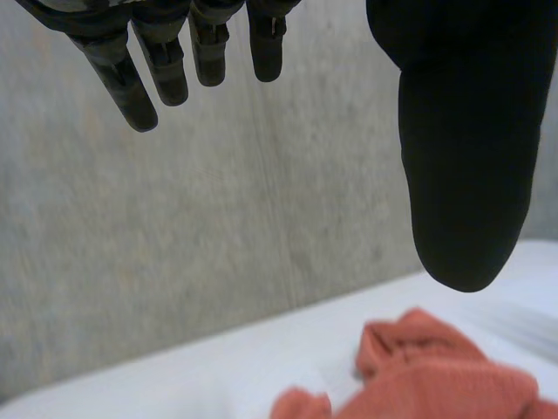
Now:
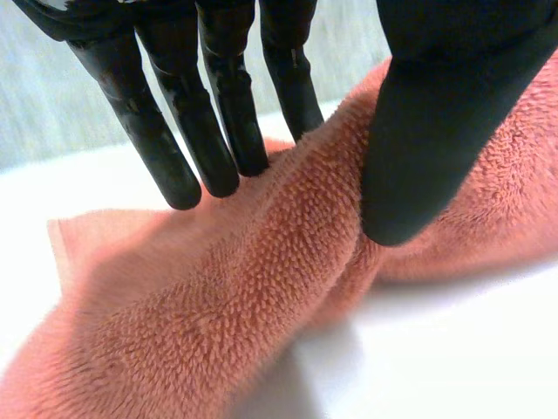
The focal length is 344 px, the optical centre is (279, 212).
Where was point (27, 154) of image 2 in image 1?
[42, 375]
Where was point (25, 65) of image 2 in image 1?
[57, 294]
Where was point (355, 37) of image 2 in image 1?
[354, 237]
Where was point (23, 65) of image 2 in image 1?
[56, 293]
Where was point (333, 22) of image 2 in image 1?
[334, 227]
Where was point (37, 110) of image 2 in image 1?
[60, 332]
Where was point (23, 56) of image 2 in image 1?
[56, 286]
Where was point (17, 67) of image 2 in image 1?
[49, 296]
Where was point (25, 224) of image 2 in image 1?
out of view
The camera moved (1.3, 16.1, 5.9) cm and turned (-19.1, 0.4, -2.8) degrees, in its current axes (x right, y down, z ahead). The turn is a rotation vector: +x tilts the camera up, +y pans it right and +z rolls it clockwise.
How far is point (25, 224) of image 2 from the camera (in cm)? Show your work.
In image 1: out of view, so can't triangulate
Estimated depth ≈ 37.1 cm
